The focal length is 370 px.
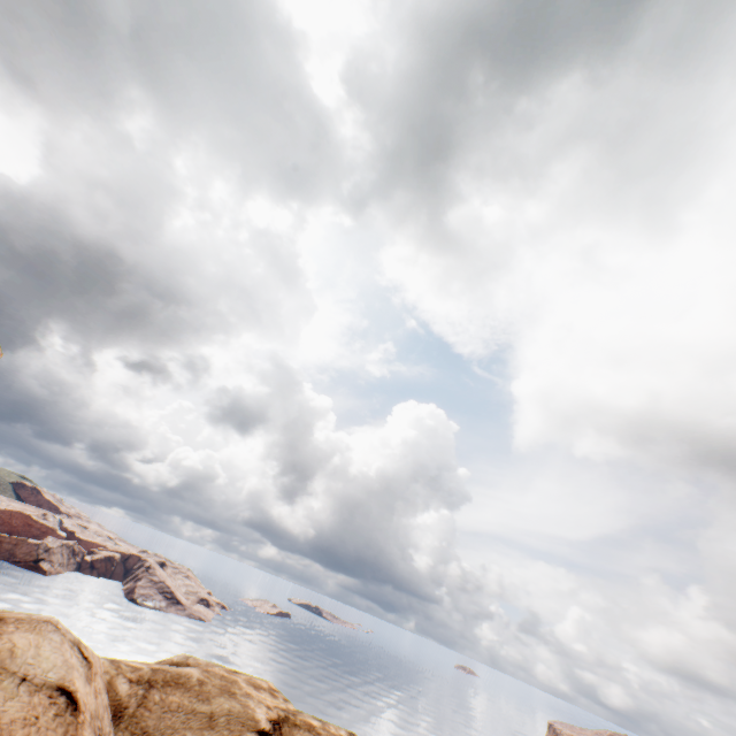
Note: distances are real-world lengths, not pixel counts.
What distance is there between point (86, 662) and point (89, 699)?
21.8 inches

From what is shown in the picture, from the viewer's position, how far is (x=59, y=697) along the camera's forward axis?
132 inches

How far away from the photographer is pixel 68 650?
13.2 feet

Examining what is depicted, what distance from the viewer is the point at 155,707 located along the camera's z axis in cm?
535

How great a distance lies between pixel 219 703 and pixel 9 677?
356 cm

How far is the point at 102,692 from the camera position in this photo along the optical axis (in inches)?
165

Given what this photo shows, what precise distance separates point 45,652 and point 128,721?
7.46 ft

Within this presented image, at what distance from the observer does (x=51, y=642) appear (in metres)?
3.92

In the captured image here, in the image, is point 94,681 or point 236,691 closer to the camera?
point 94,681

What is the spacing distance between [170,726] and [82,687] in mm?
2273

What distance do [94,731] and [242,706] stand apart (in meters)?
2.80

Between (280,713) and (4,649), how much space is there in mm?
4152

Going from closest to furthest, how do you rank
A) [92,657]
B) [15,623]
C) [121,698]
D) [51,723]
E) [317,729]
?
[51,723]
[15,623]
[92,657]
[121,698]
[317,729]

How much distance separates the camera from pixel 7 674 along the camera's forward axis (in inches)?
127

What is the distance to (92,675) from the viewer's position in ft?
13.5

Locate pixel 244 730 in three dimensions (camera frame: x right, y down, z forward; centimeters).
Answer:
(-170, 499, 506)

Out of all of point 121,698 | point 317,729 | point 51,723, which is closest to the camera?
point 51,723

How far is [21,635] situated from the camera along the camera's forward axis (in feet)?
12.4

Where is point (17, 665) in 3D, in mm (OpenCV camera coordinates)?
(-3238, 2748, 3402)

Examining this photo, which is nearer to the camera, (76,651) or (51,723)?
(51,723)

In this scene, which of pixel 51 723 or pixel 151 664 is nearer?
pixel 51 723

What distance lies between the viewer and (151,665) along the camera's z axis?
6.29 metres

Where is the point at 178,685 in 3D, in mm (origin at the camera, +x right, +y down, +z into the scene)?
(-3028, 5090, 5891)
